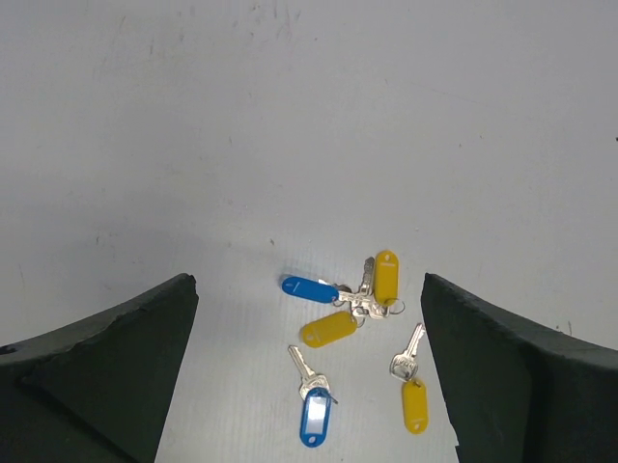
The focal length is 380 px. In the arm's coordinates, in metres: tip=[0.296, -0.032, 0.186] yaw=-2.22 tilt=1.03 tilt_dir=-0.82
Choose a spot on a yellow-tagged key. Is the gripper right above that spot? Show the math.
Yellow-tagged key: pixel (338, 325)
Where the gripper would land: (255, 281)
Offset right in the image: about 0.070 m
Offset up in the image: about -0.036 m
Image right, in the arm's axes = (cos(yaw), sin(yaw)) = (cos(-2.22), sin(-2.22)) = (-0.605, -0.797)
Image up, in the arm's axes = (-sin(yaw), cos(yaw)) = (0.797, -0.605)
Move = offset right * image right + offset up * image up = 0.070 * (-0.605, -0.797) + (-0.036) * (0.797, -0.605) = (-0.071, -0.034) m
Goal = tip + move = (0.296, -0.032) + (-0.071, -0.034) = (0.225, -0.066) m
Distance to move = sqrt((-0.071)^2 + (-0.034)^2) = 0.079 m
Lined up (within 0.02 m)? 0.079 >= 0.02, so no
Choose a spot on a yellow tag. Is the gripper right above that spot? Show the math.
Yellow tag: pixel (387, 262)
Where the gripper would land: (255, 281)
Offset right in the image: about 0.117 m
Offset up in the image: about 0.017 m
Image right, in the arm's axes = (cos(yaw), sin(yaw)) = (cos(-2.22), sin(-2.22)) = (-0.605, -0.797)
Image up, in the arm's axes = (-sin(yaw), cos(yaw)) = (0.797, -0.605)
Move = offset right * image right + offset up * image up = 0.117 * (-0.605, -0.797) + 0.017 * (0.797, -0.605) = (-0.057, -0.104) m
Goal = tip + move = (0.296, -0.032) + (-0.057, -0.104) = (0.239, -0.136) m
Distance to move = sqrt((-0.057)^2 + (-0.104)^2) = 0.119 m
Lined up (within 0.02 m)? 0.119 >= 0.02, so no
